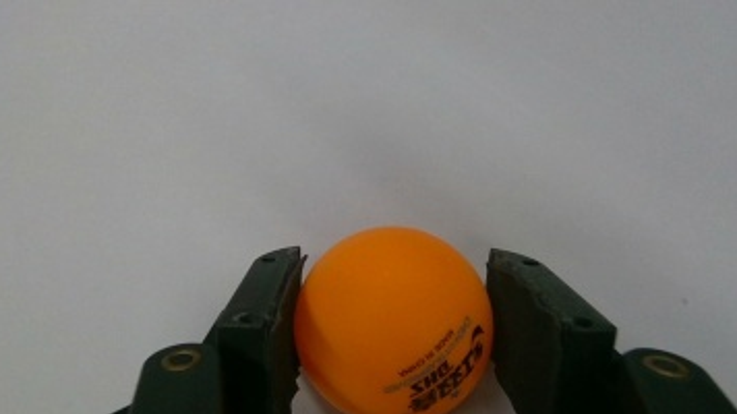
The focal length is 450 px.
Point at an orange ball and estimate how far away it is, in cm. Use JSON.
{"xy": [392, 323], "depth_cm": 7.3}
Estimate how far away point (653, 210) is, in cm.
12.2
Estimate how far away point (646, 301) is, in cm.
11.2
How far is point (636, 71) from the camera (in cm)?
14.3
